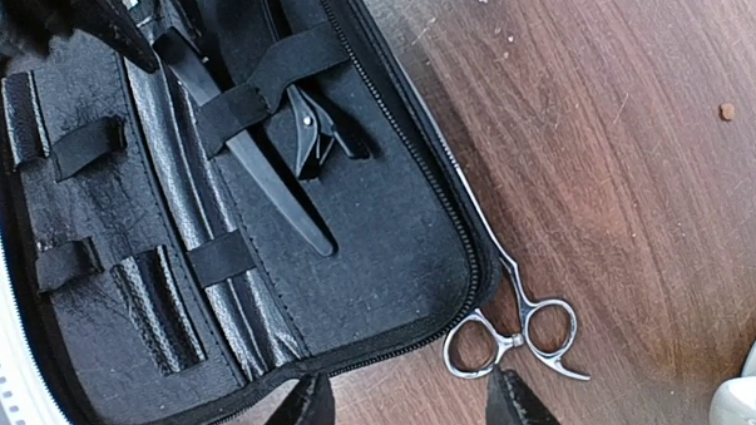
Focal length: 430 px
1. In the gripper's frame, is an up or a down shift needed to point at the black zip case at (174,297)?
down
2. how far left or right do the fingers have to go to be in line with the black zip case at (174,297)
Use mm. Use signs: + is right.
-99
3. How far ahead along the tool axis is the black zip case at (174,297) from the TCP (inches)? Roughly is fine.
2
